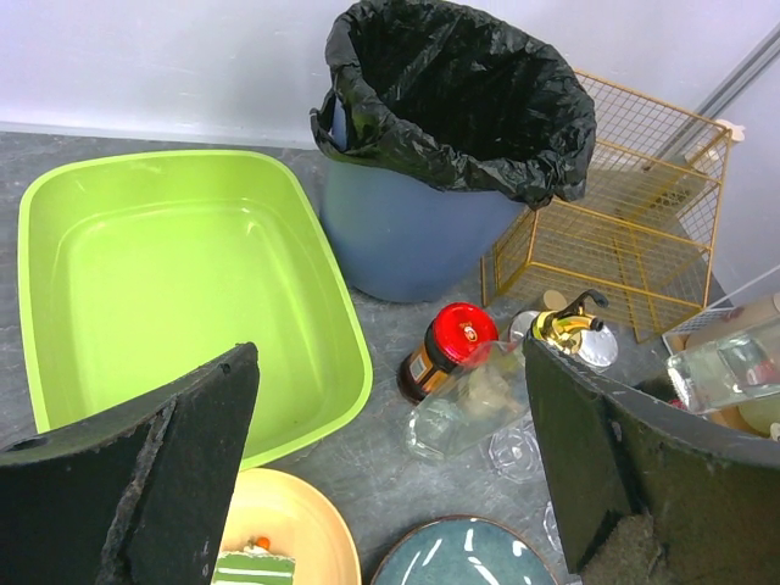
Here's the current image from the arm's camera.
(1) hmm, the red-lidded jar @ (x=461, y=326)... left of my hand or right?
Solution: Right
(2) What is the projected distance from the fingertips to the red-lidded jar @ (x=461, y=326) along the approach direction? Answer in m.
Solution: 0.191m
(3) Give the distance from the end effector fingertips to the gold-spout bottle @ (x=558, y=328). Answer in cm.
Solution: 20.0cm
